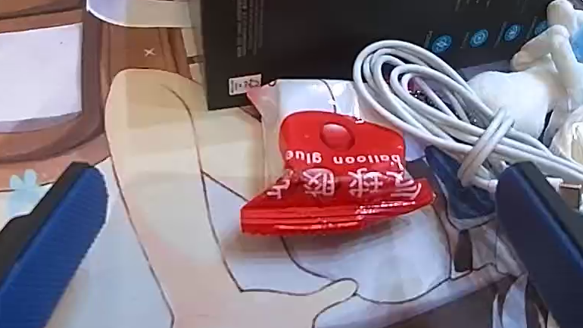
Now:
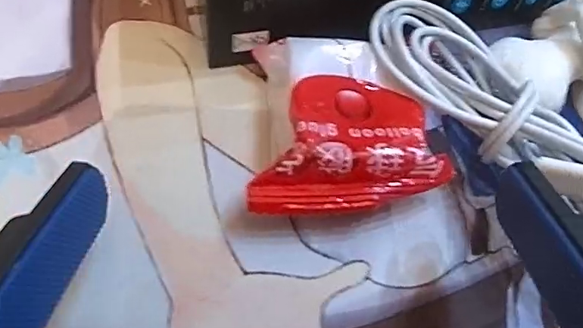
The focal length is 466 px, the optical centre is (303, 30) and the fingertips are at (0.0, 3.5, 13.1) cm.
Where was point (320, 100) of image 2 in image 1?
[306, 132]
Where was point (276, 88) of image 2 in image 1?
[270, 126]
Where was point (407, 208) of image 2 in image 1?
[393, 230]
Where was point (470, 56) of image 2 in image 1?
[449, 90]
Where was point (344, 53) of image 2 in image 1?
[329, 91]
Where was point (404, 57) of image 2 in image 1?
[384, 93]
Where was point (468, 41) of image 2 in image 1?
[446, 76]
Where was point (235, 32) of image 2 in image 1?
[230, 76]
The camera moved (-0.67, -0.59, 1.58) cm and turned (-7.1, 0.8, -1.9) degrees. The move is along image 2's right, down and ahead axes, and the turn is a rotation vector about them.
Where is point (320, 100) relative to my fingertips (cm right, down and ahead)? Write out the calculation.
Same point in image 1: (306, 132)
Lens distortion: small
Without the rotation = (306, 132) rotated by (7.1, -0.8, 1.9) degrees = (297, 73)
Parallax in y = 73 − 100 = -27 px
Pixels from centre = 73 − 30 = 43 px
Depth = (focal length × move down − pixels from centre × move ahead) ÷ parallax = (466 × (-0.59) − 43 × 1.58) ÷ (-27) = (-274.94 − 67.94) ÷ (-27) = -342.88 ÷ (-27) = 12.7 cm
Right of the camera = (x − centre x) × depth ÷ focal length = (320 − 303) × 12.7 ÷ 466 = 0.5 cm
Down from the camera = (y − centre y) × depth ÷ focal length = (100 − 30) × 12.7 ÷ 466 = 1.9 cm
From the fingertips = (right, down, depth) − fingertips = (0.5, 1.9, 12.7) − (0.0, 3.5, 13.1) = (0.5, -1.6, -0.4) cm
If I closed now, would that point be between the fingertips? maybe
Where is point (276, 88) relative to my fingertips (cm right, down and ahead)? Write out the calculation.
Same point in image 1: (270, 126)
Lens distortion: too large to triangulate
Depth by eye ≈ 15.0 cm
Right of the camera = (x − centre x) × depth ÷ focal length = (276 − 303) × 15.0 ÷ 466 = -0.9 cm
Down from the camera = (y − centre y) × depth ÷ focal length = (88 − 30) × 15.0 ÷ 466 = 1.9 cm
From the fingertips = (right, down, depth) − fingertips = (-0.9, 1.9, 15.0) − (0.0, 3.5, 13.1) = (-0.9, -1.6, 1.9) cm
If I closed now, would that point be between the fingertips? no
